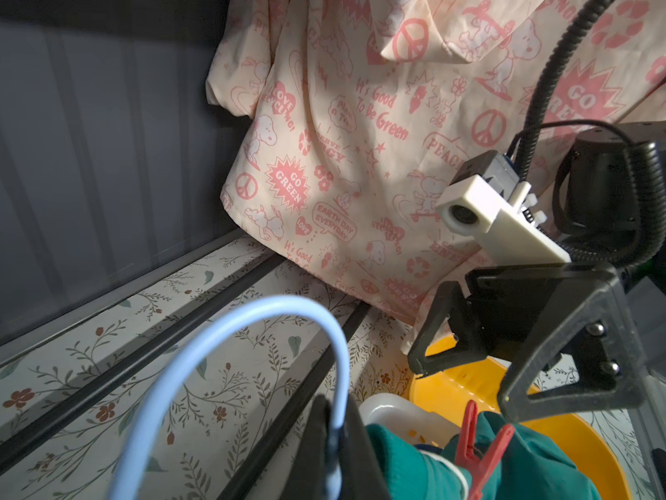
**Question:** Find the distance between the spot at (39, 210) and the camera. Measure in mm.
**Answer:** 277 millimeters

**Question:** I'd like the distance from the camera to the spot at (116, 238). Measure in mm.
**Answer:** 359 millimeters

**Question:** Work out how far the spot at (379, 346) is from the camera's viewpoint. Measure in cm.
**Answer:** 42.7 centimeters

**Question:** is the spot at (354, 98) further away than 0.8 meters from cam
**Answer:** Nope

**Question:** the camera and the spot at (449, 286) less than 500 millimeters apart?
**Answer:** Yep

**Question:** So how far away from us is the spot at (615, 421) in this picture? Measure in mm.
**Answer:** 450 millimeters

